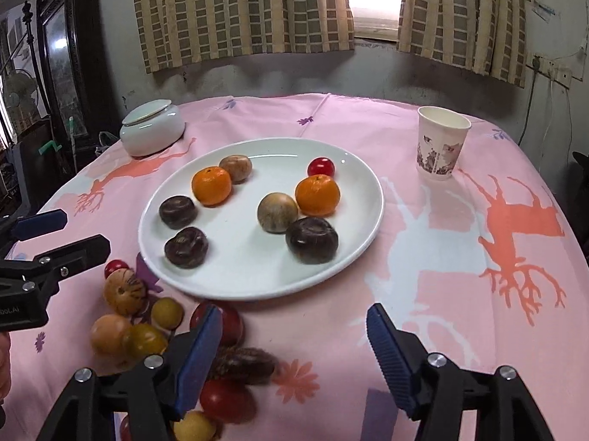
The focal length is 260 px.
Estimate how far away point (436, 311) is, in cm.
18.5
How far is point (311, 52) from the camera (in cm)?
71.4
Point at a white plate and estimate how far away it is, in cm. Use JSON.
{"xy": [248, 264], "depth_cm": 23.3}
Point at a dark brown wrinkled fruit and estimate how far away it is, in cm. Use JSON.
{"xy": [186, 250], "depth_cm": 21.8}
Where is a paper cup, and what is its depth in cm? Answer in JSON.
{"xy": [443, 129], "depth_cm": 24.8}
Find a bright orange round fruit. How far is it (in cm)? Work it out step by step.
Pixel: (317, 194)
Edges: (297, 202), (338, 189)
Size in pixels = sqrt((338 - 297)^2 + (202 - 189)^2) = 43 px
Real size: about 4.3 cm
Depth = focal length * real size / size in pixels = 260 * 4.3 / 43 = 26.0 cm
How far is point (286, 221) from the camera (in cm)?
24.3
